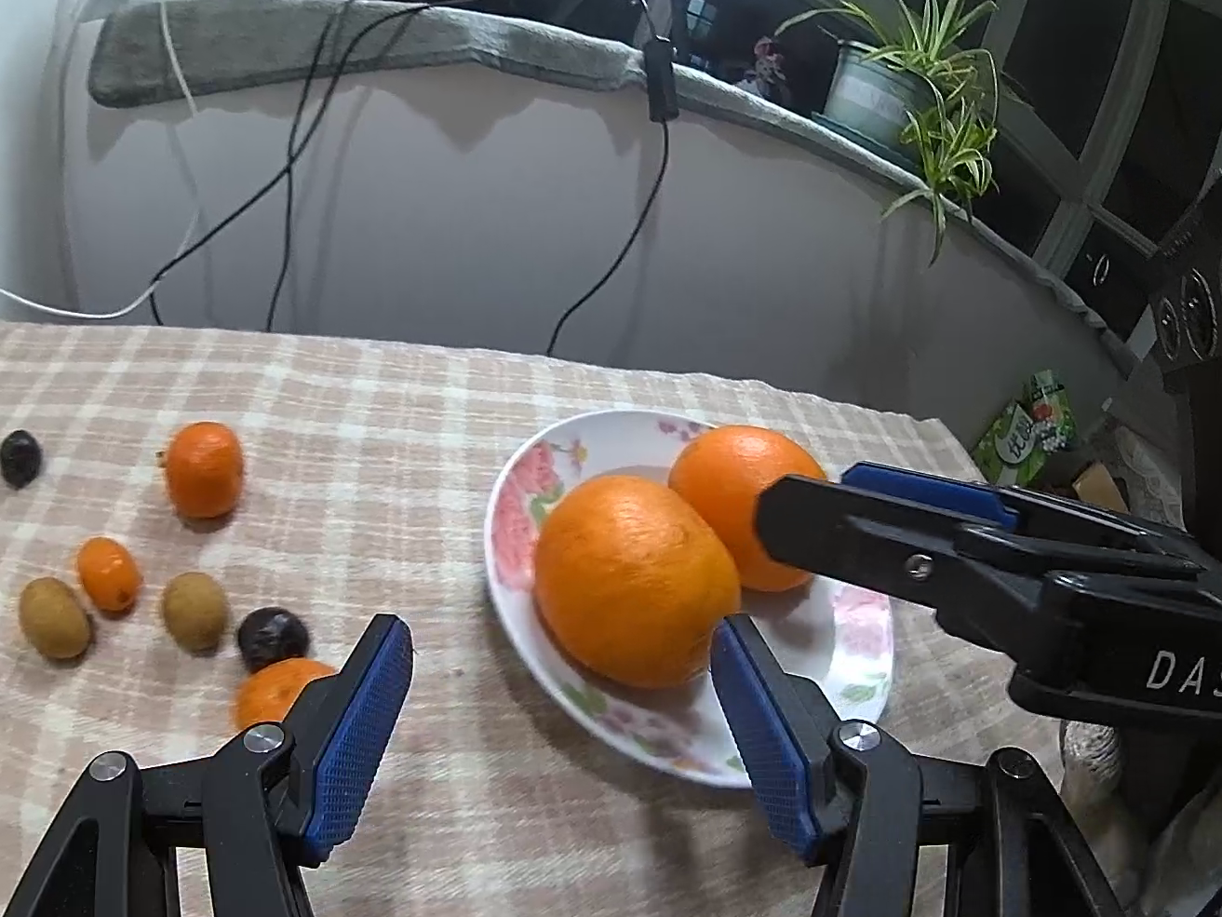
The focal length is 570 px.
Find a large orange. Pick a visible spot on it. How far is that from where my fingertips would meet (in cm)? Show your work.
Where the fingertips would meet: at (560, 624), depth ≈ 13.1 cm
Large orange: at (632, 581), depth ≈ 15.4 cm
Ahead = object depth − fingertip depth = 15.4 − 13.1 = 2.3 cm
Right of the fingertips ≈ 2.0 cm
Down from the fingertips ≈ -0.6 cm
Distance = √(ahead² + right² + down²) = √(2.3² + 2.0² + (-0.6)²) = 3.1 cm
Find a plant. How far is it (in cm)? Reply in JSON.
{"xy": [953, 136], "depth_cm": 33.0}
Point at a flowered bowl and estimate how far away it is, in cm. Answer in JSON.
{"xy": [829, 631], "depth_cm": 22.2}
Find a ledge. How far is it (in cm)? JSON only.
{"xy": [229, 43], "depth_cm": 26.8}
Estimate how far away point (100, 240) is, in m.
0.34
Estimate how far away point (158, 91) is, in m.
0.27
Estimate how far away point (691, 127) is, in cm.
38.8
